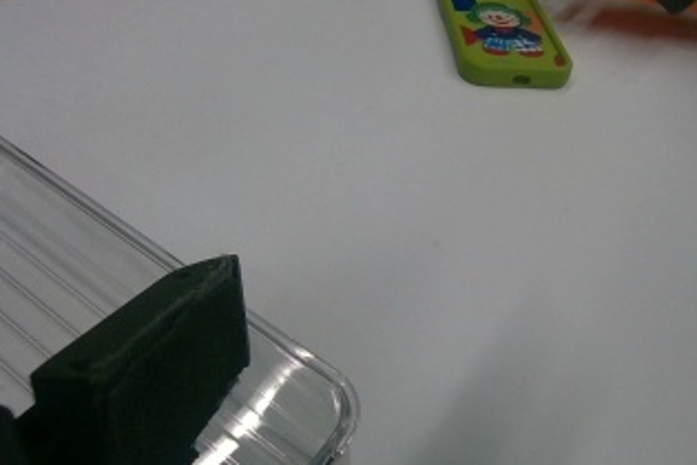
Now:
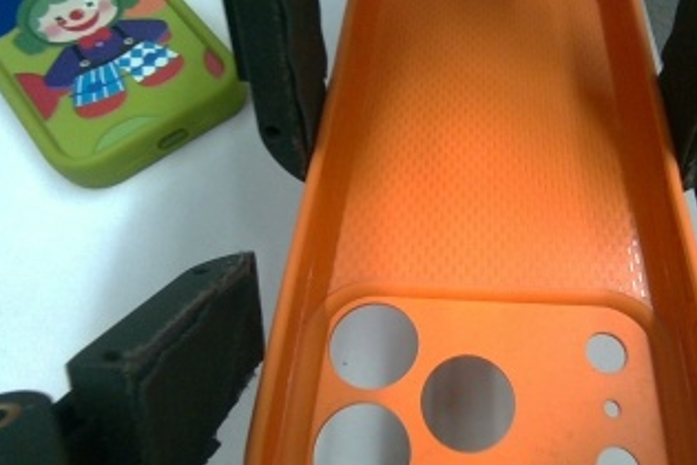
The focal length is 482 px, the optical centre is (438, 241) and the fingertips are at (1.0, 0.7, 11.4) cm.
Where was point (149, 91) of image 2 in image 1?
[520, 57]
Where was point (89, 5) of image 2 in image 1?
[506, 16]
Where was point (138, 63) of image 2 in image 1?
[520, 45]
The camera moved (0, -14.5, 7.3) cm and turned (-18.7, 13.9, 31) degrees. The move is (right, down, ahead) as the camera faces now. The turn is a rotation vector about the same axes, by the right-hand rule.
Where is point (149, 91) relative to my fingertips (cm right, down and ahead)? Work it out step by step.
In image 1: (520, 57)
Lens distortion: small
Without the rotation = (520, 57) rotated by (18.7, -13.9, -31) degrees = (232, -142)
Parallax in y = -142 - 91 = -233 px
Pixels from centre = -142 - 241 = -383 px
Depth = (focal length × move down - pixels from centre × move ahead) / parallax = (482 × (-14.5) - (-383) × 7.3) / (-233) = (-6989 - (-2795.9)) / (-233) = -4193.1 / (-233) = 18.0 cm
Right of the camera = (x - centre x) × depth / focal length = (149 - 438) × 18.0 / 482 = -10.8 cm
Down from the camera = (y - centre y) × depth / focal length = (91 - 241) × 18.0 / 482 = -5.6 cm
From the fingertips = (right, down, depth) - fingertips = (-10.8, -5.6, 18.0) - (1.0, 0.7, 11.4) = (-11.8, -6.3, 6.6) cm
Would the fingertips close on that exact spot? no
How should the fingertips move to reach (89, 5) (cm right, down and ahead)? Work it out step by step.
In image 1: (506, 16)
Lens distortion: small
Without the rotation = (506, 16) rotated by (18.7, -13.9, -31) degrees = (182, -192)
Parallax in y = -192 - 5 = -197 px
Pixels from centre = -192 - 241 = -433 px
Depth = (focal length × move down - pixels from centre × move ahead) / parallax = (482 × (-14.5) - (-433) × 7.3) / (-197) = (-6989 - (-3160.9)) / (-197) = -3828.1 / (-197) = 19.4 cm
Right of the camera ≈ -14.2 cm
Down from the camera ≈ -9.6 cm
From the fingertips = (right, down, depth) - fingertips = (-14.2, -9.6, 19.4) - (1.0, 0.7, 11.4) = (-15.2, -10.3, 8.0) cm
Would the fingertips close on that exact spot? no
